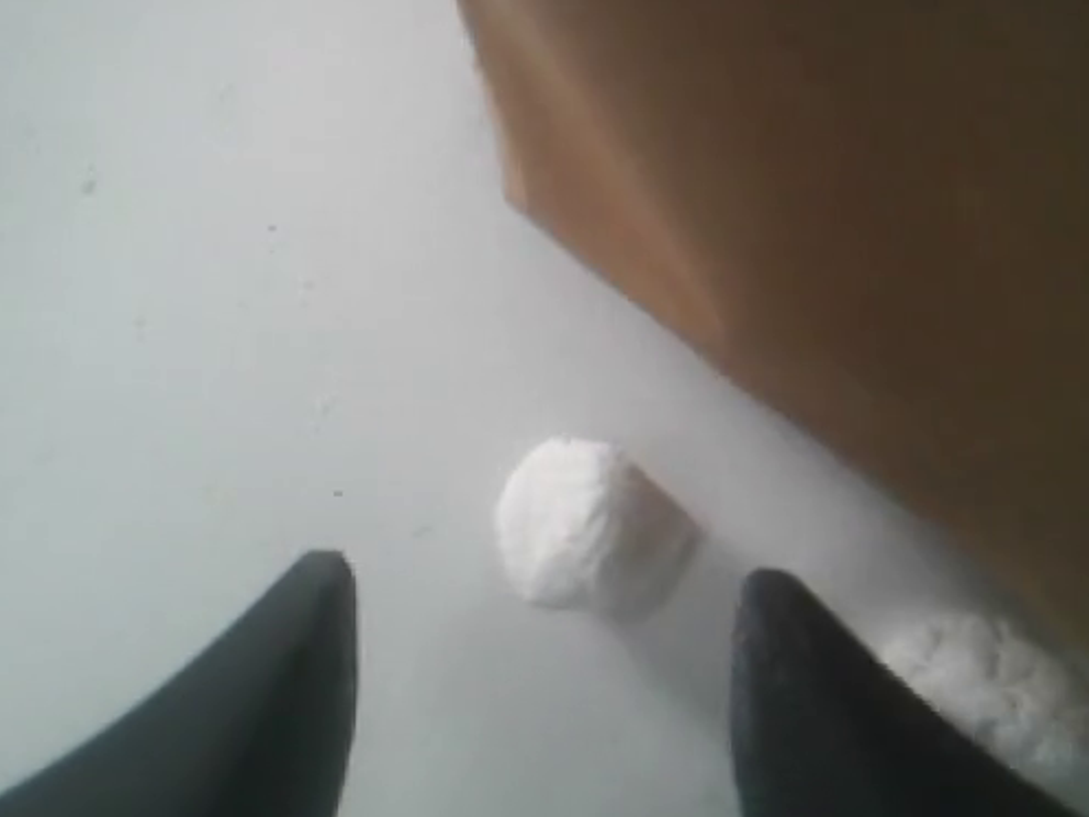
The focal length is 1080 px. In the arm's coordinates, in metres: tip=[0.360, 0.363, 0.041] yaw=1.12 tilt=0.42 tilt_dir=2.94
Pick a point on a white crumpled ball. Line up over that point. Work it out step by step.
White crumpled ball: at (596, 521)
Going straight down, the gripper lands at: (555, 615)
Gap right in the picture ~ 0.005 m
Gap up in the picture ~ 0.012 m
Picture right, in the arm's axes = (cos(yaw), sin(yaw)) = (cos(1.12), sin(1.12)) = (0.436, 0.900)
Picture up, in the arm's axes = (-sin(yaw), cos(yaw)) = (-0.900, 0.436)
Move = gap right * picture right + gap up * picture up = 0.005 * (0.436, 0.900) + 0.012 * (-0.900, 0.436) = (-0.009, 0.010) m
Goal = tip + move = (0.360, 0.363) + (-0.009, 0.010) = (0.351, 0.373) m
Length of the move = sqrt((-0.009)**2 + 0.010**2) = 0.013 m
Already lined up (within 0.02 m)? 0.013 < 0.02, so yes
